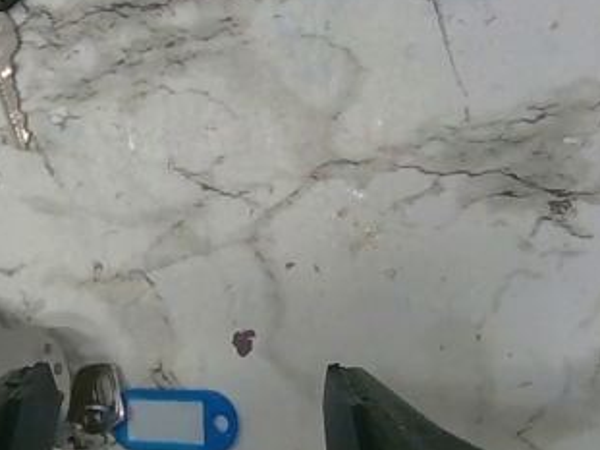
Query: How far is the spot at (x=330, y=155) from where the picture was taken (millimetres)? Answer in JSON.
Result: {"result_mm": 240}
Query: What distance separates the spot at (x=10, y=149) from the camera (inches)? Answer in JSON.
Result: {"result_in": 11}
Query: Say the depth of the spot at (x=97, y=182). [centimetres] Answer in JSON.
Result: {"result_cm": 26}
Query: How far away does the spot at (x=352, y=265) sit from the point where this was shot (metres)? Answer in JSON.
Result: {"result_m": 0.24}
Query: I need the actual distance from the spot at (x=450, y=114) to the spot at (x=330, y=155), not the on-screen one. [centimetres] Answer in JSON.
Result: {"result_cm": 4}
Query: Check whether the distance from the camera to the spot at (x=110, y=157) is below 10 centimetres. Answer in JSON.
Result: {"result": false}
